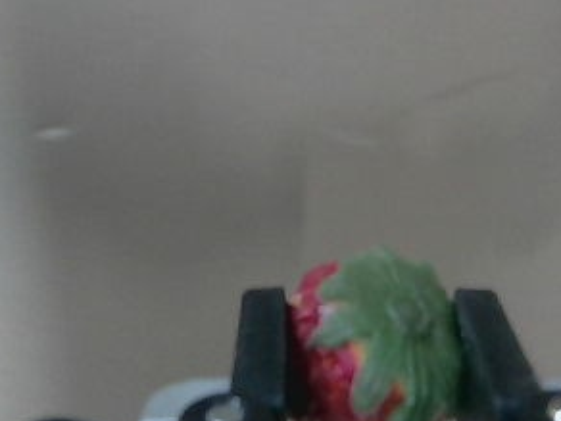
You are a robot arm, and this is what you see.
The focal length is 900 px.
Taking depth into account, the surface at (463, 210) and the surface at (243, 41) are 0.055 meters apart.
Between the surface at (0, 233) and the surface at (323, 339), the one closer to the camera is the surface at (323, 339).
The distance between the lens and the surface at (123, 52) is 0.172 meters.
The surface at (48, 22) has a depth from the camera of 0.171 meters.
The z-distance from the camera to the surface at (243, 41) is 0.170 meters.
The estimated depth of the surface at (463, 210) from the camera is 0.179 meters.
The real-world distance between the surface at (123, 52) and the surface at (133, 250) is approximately 0.042 meters.
